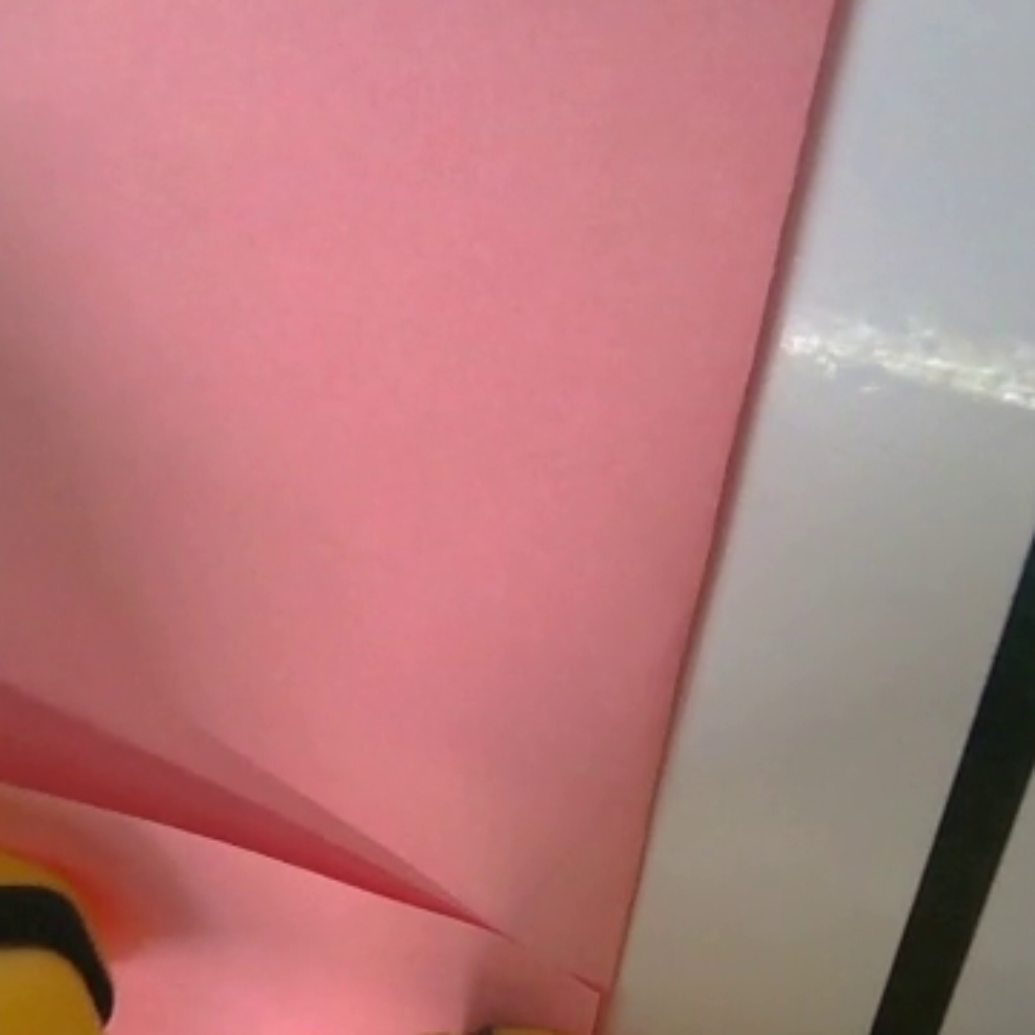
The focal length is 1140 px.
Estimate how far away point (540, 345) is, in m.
0.08
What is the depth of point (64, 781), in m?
0.12
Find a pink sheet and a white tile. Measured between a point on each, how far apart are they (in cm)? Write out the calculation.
Pink sheet: at (336, 302), depth ≈ 8.7 cm
White tile: at (999, 104), depth ≈ 5.9 cm
Difference across the image ≈ 3.8 cm
Depth difference = 8.7 - 5.9 = 2.8 cm
Straight-line distance = sqrt(difference across the image^2 + depth difference^2) = sqrt(3.8^2 + 2.8^2) = 4.7 cm
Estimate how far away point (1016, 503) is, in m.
0.06
